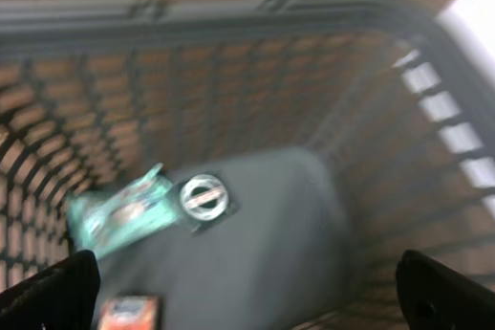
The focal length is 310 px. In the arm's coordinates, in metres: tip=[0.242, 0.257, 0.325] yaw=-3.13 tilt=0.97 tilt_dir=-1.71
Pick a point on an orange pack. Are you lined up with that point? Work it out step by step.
Orange pack: pixel (128, 310)
Where the gripper would land if lowered straight down: (185, 309)
Error right in the image ≈ -0.062 m
Error up in the image ≈ -0.003 m
Image right, in the arm's axes = (cos(yaw), sin(yaw)) = (cos(-3.13), sin(-3.13)) = (-1.000, -0.012)
Image up, in the arm's axes = (-sin(yaw), cos(yaw)) = (0.012, -1.000)
Move = error right · image right + error up · image up = -0.062 · (-1.000, -0.012) + (-0.003) · (0.012, -1.000) = (0.062, 0.004) m
Target = tip + move = (0.242, 0.257) + (0.062, 0.004) = (0.304, 0.261) m
Length of the move = √(0.062² + 0.004²) = 0.062 m
Lined up (within 0.02 m)? 0.062 ≥ 0.02, so no
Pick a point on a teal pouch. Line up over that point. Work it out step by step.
Teal pouch: pixel (120, 212)
Where the gripper would land if lowered straight down: (185, 309)
Error right in the image ≈ -0.085 m
Error up in the image ≈ 0.097 m
Image right, in the arm's axes = (cos(yaw), sin(yaw)) = (cos(-3.13), sin(-3.13)) = (-1.000, -0.012)
Image up, in the arm's axes = (-sin(yaw), cos(yaw)) = (0.012, -1.000)
Move = error right · image right + error up · image up = -0.085 · (-1.000, -0.012) + 0.097 · (0.012, -1.000) = (0.086, -0.096) m
Target = tip + move = (0.242, 0.257) + (0.086, -0.096) = (0.328, 0.161) m
Length of the move = √(0.086² + (-0.096)²) = 0.129 m
Already lined up (within 0.02 m)? 0.129 ≥ 0.02, so no
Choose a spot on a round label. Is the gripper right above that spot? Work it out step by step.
Round label: pixel (203, 196)
Where the gripper would land if lowered straight down: (185, 309)
Error right in the image ≈ 0.008 m
Error up in the image ≈ 0.127 m
Image right, in the arm's axes = (cos(yaw), sin(yaw)) = (cos(-3.13), sin(-3.13)) = (-1.000, -0.012)
Image up, in the arm's axes = (-sin(yaw), cos(yaw)) = (0.012, -1.000)
Move = error right · image right + error up · image up = 0.008 · (-1.000, -0.012) + 0.127 · (0.012, -1.000) = (-0.006, -0.127) m
Target = tip + move = (0.242, 0.257) + (-0.006, -0.127) = (0.236, 0.130) m
Length of the move = √((-0.006)² + (-0.127)²) = 0.127 m
Lined up (within 0.02 m)? 0.127 ≥ 0.02, so no
